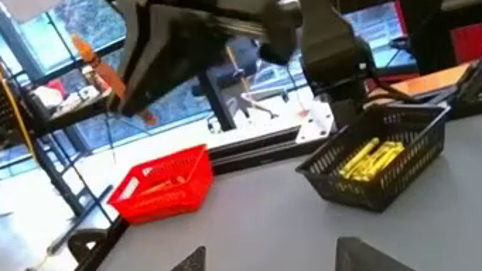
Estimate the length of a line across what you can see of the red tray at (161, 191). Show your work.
Physical size ≈ 16.8 cm
Edges: (109, 204), (212, 173)
Apparent size = √((212 − 109)² + (204 − 173)²) = 108 px
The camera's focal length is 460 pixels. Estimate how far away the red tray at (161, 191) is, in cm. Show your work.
Depth = focal length × physical size / apparent size = 460 × 16.8 / 108 = 71.6 cm
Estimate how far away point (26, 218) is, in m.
3.783
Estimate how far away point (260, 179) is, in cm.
68.1
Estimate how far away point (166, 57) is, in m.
0.307
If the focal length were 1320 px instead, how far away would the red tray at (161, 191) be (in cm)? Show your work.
Depth = focal length × physical size / apparent size = 1320 × 16.8 / 108 = 205.3 cm
